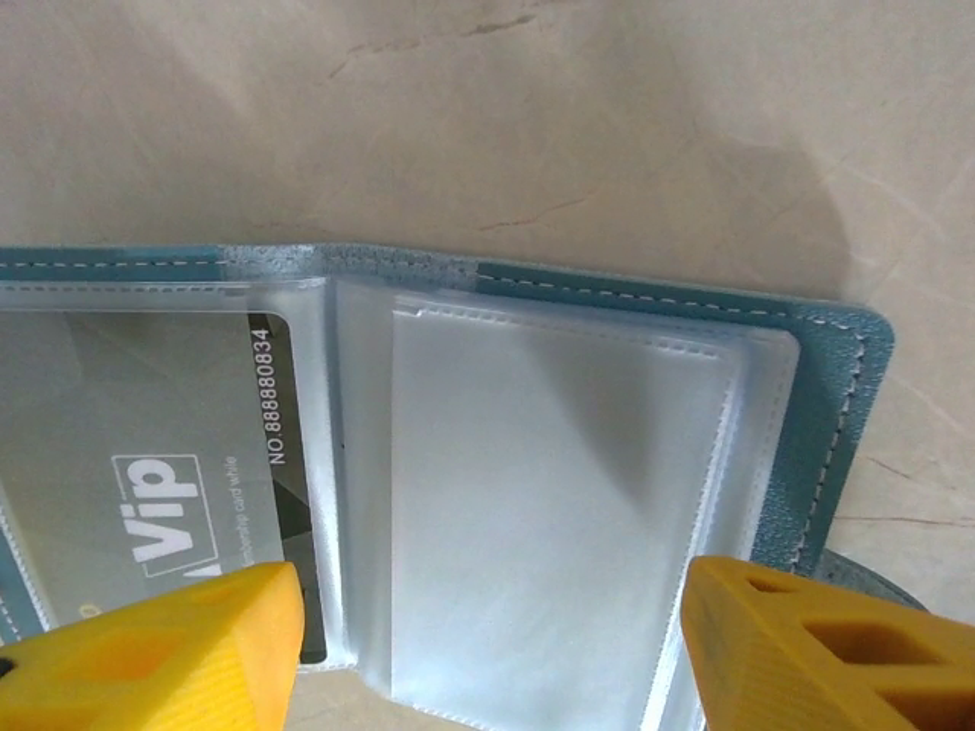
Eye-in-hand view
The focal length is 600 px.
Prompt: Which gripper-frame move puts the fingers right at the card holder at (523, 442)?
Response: Roughly 0.006 m to the right, 0.017 m up and 0.016 m forward.

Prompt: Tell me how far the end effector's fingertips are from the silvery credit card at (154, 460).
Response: About 0.066 m straight-line.

